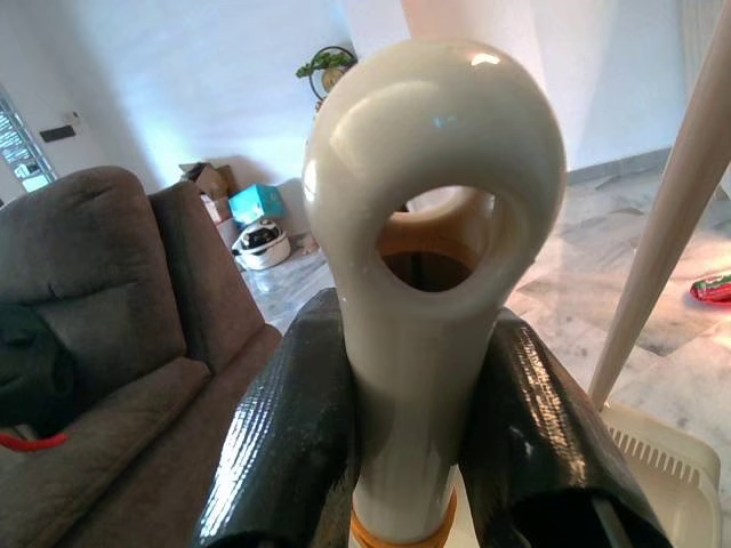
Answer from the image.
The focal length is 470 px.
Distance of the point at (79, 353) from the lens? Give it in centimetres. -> 81.1 centimetres
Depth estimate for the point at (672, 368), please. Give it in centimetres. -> 108.6 centimetres
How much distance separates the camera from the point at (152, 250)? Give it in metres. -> 0.845 metres
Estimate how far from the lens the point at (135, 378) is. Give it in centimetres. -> 82.6 centimetres
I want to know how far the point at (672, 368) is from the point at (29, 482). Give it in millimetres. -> 1305 millimetres
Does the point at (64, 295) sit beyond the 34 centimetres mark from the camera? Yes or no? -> yes
